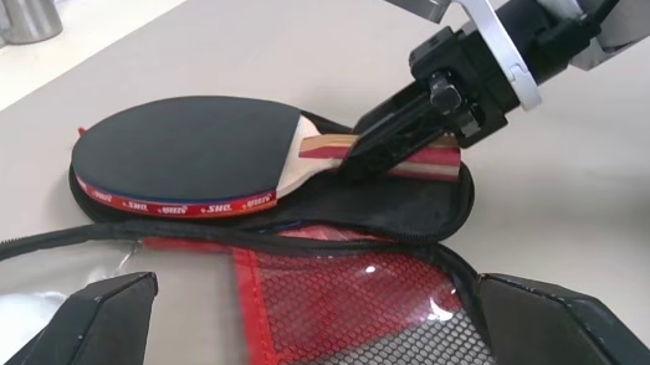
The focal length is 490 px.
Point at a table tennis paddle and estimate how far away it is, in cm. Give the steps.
Pixel: (199, 157)
Endpoints: (72, 157), (343, 157)
Span in pixels = 343 − 72 = 271 px
Real span ≈ 17.9 cm
Distance from the camera = focal length × real span / span in pixels = 490 × 17.9 / 271 = 32.4 cm
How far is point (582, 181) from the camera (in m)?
0.301
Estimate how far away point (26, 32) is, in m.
0.585
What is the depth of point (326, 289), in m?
0.242
